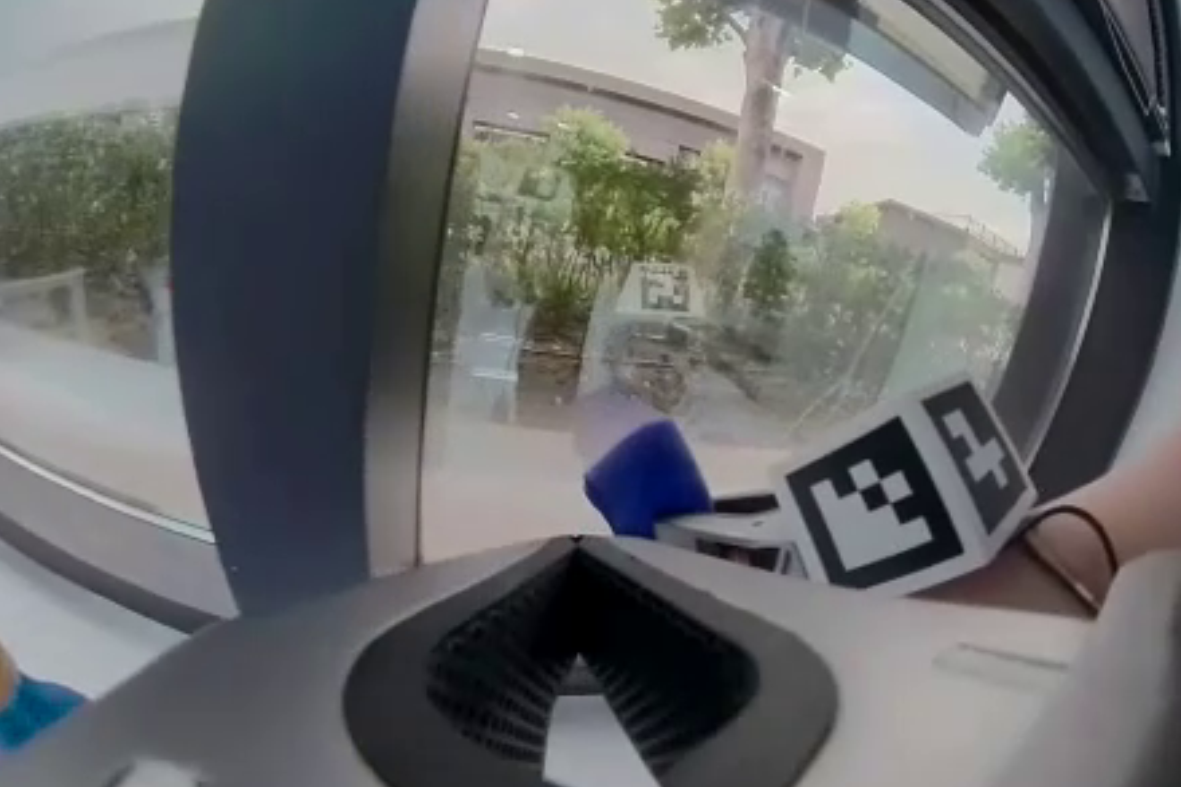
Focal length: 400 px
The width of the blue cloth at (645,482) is 72 millimetres.
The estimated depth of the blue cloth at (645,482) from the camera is 252 millimetres.
